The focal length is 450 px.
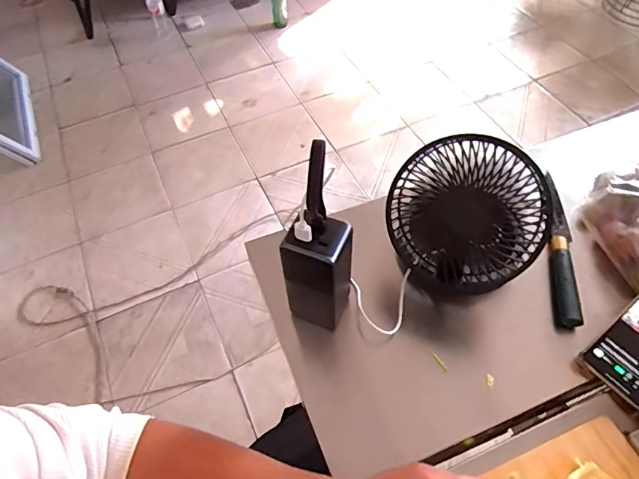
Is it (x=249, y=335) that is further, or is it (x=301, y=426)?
(x=249, y=335)

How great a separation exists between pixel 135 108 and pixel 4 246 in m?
0.777

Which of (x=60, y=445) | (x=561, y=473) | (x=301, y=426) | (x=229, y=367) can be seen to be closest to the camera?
(x=60, y=445)

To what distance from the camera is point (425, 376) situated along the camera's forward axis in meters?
0.455

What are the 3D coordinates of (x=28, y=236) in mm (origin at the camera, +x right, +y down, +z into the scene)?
(-963, -9, 1483)

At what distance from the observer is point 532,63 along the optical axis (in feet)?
6.598

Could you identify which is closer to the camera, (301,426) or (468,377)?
(468,377)

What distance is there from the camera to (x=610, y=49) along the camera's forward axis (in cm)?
192.3

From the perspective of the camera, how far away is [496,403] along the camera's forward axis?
431 mm

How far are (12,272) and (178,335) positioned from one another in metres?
0.605

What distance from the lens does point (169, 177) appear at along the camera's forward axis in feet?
5.340

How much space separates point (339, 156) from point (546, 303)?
1219 millimetres

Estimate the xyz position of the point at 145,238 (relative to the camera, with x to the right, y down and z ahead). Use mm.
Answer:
(-572, -4, 1472)

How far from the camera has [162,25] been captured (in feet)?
7.281

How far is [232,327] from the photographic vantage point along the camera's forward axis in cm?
125.5

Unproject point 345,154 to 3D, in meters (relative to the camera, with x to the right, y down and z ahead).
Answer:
(0.098, -0.319, 1.690)

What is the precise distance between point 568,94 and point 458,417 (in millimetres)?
1654

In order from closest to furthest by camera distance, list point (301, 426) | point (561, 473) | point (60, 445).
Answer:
point (60, 445) → point (561, 473) → point (301, 426)

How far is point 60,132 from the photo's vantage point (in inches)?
70.94

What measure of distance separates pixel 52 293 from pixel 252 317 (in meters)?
0.614

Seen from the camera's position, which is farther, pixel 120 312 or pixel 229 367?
pixel 120 312

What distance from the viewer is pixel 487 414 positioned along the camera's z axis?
1.398 ft

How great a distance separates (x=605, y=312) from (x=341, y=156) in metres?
1.260
